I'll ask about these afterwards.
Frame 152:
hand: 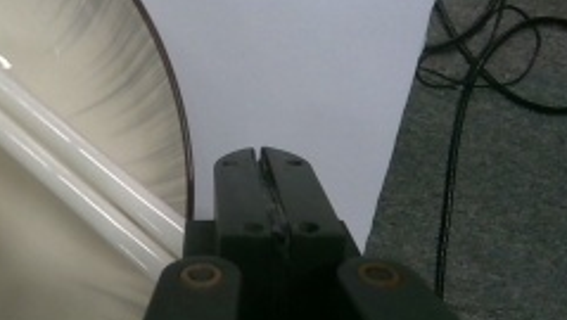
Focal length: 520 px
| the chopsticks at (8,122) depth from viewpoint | 0.126 meters |
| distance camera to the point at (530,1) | 0.993 meters |
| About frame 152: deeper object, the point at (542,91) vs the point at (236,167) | The point at (542,91) |
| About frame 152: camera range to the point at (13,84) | 0.131 meters |
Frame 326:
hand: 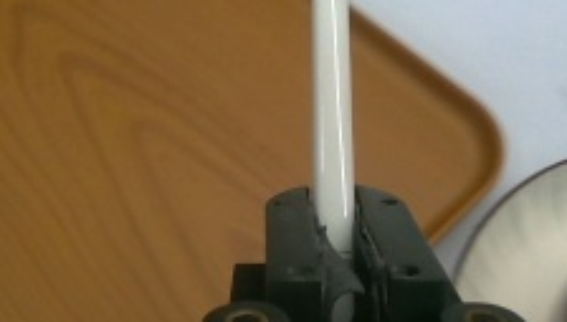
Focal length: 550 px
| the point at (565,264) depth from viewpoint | 0.227 meters |
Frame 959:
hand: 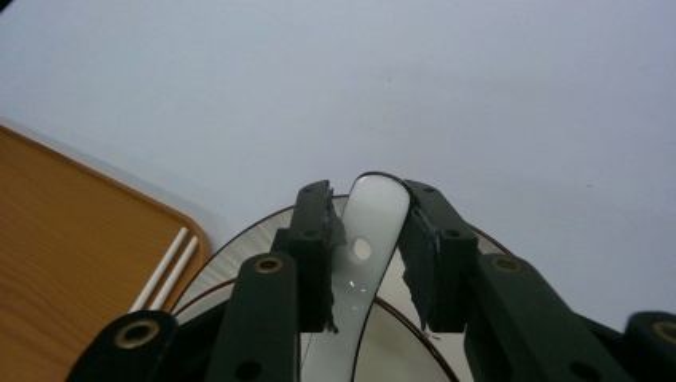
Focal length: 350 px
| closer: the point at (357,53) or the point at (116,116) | The point at (357,53) |
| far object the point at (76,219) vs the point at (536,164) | The point at (76,219) |
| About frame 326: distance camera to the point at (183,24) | 0.301 meters |
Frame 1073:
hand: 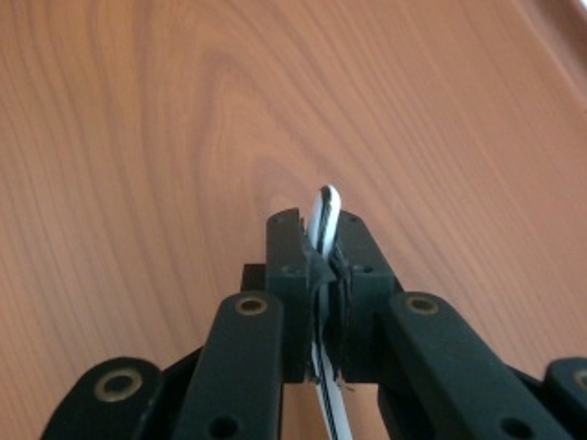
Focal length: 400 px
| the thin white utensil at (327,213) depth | 0.093 meters |
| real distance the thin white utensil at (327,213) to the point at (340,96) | 0.073 meters |
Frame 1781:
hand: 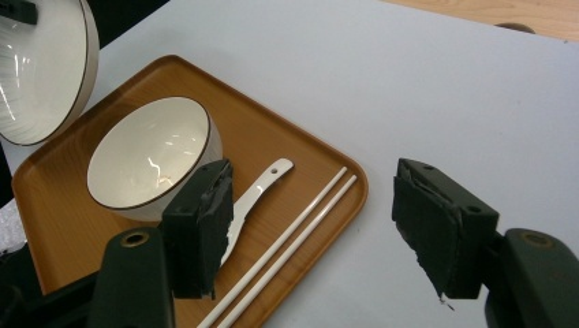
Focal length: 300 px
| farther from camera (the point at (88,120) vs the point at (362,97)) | The point at (88,120) |
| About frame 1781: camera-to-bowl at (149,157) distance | 0.283 meters |
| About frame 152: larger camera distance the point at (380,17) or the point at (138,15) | The point at (380,17) |
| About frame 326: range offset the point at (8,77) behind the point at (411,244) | 0.202 meters |
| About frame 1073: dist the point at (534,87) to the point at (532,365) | 0.098 meters |
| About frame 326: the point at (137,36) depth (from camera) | 0.298 meters |
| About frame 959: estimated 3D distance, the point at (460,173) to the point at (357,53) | 0.120 meters |
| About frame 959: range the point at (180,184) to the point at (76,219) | 0.086 meters |
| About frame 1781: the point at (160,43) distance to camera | 0.484 meters |
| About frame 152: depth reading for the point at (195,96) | 0.152 meters |
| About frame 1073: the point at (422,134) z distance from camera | 0.146 meters |
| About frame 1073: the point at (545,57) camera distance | 0.151 meters |
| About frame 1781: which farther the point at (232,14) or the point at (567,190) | The point at (232,14) |
